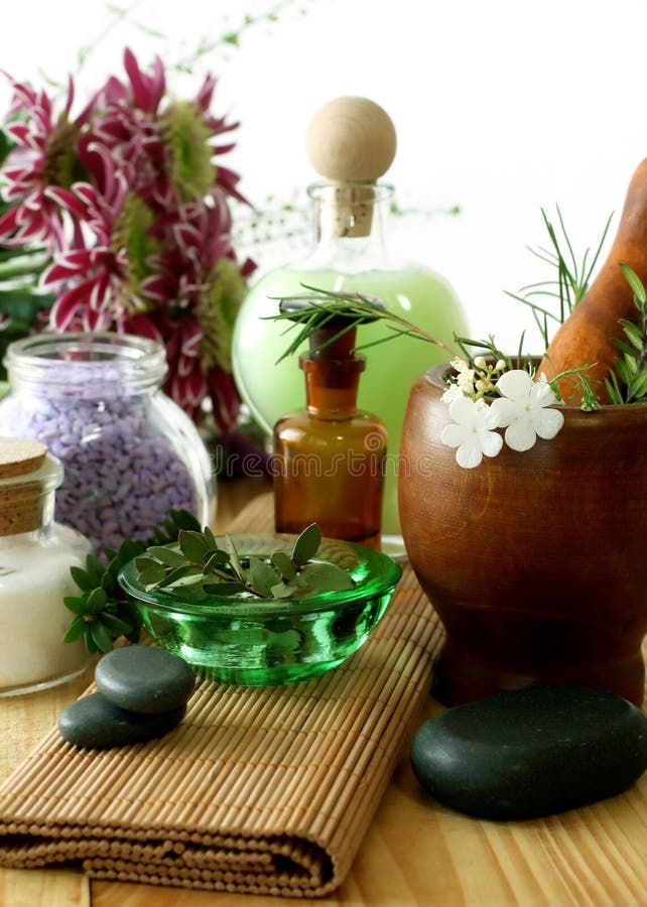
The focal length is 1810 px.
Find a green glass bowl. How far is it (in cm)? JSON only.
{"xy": [272, 622], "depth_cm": 64.0}
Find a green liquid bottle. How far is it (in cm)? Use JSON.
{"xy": [348, 270], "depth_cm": 82.2}
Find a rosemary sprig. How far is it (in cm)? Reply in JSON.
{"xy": [351, 317], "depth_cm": 72.0}
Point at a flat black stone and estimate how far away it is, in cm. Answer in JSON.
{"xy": [112, 724], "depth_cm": 62.3}
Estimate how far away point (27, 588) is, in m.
0.69
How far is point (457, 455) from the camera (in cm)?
62.6
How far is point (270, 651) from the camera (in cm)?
65.2
